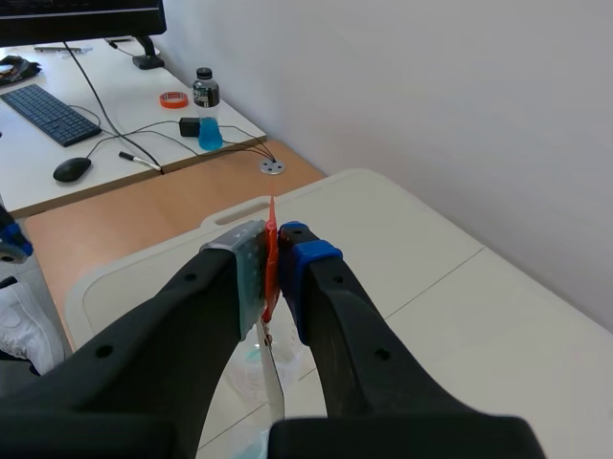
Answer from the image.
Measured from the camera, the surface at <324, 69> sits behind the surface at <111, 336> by thirty-three inches.
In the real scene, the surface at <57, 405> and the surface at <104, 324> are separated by seventeen inches, point to point.
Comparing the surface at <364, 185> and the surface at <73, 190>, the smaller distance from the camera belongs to the surface at <364, 185>.
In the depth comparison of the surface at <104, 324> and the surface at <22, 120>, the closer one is the surface at <104, 324>.
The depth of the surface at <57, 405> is two inches.
